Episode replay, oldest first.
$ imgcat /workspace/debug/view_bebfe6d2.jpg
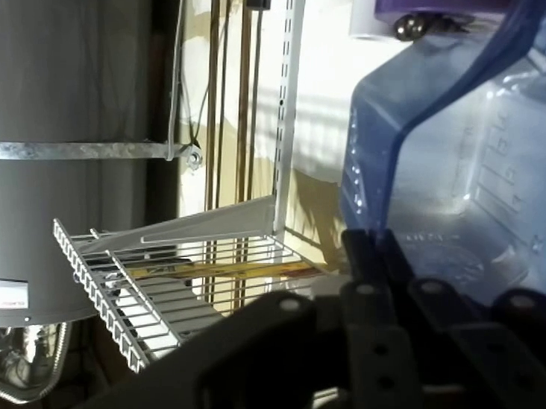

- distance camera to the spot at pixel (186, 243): 33.1 inches
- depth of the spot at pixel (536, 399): 3.3 inches
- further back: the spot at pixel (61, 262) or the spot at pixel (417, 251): the spot at pixel (61, 262)
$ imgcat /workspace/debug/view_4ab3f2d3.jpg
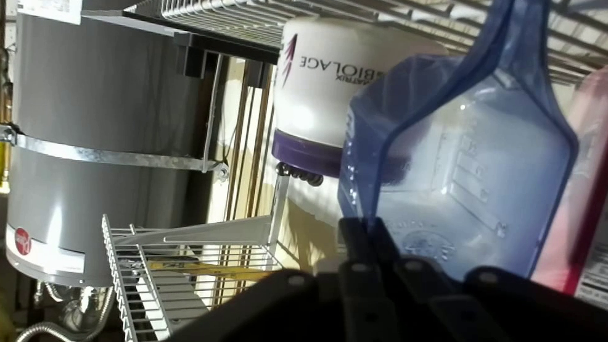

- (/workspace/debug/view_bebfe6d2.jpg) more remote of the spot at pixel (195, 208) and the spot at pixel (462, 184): the spot at pixel (195, 208)
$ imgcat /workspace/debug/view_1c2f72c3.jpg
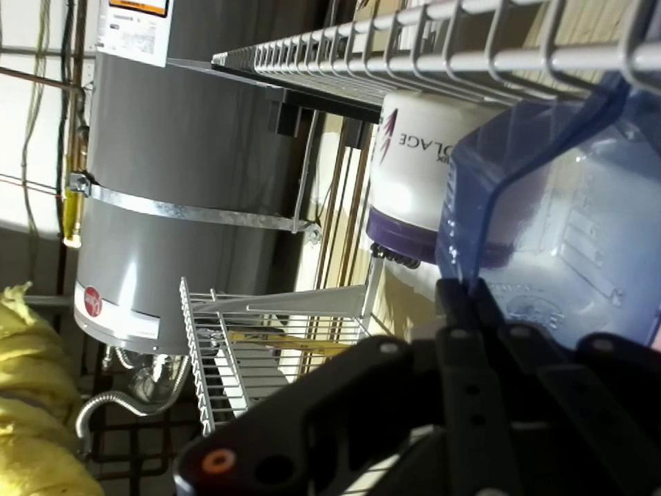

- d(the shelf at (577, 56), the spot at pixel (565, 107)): 1.1 inches
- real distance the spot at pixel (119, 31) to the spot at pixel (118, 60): 2.4 inches
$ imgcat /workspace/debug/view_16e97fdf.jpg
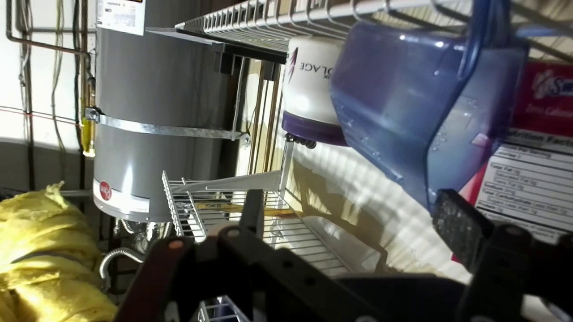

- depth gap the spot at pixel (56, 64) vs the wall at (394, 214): 49.6 inches
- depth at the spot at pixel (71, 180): 82.0 inches
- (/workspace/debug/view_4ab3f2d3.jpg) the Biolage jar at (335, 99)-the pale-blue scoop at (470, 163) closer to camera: the pale-blue scoop
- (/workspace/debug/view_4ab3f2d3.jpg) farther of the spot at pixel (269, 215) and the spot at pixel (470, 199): the spot at pixel (269, 215)
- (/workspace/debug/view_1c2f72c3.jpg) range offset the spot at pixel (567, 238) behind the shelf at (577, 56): 1.9 inches
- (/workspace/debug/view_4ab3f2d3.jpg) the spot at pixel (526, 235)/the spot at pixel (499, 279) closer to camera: the spot at pixel (499, 279)
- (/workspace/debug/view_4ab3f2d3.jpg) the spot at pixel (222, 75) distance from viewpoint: 51.0 inches
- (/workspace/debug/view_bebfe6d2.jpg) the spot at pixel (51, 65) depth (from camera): 40.3 inches
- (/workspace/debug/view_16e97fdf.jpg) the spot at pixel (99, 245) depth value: 62.3 inches
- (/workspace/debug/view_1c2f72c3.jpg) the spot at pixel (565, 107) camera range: 5.7 inches
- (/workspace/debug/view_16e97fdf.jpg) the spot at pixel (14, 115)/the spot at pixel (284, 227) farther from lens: the spot at pixel (14, 115)
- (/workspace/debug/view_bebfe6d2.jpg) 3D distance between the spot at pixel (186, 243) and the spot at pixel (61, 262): 15.5 inches
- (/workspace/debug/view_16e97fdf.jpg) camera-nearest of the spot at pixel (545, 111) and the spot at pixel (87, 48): the spot at pixel (545, 111)
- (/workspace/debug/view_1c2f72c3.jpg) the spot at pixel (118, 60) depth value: 44.1 inches
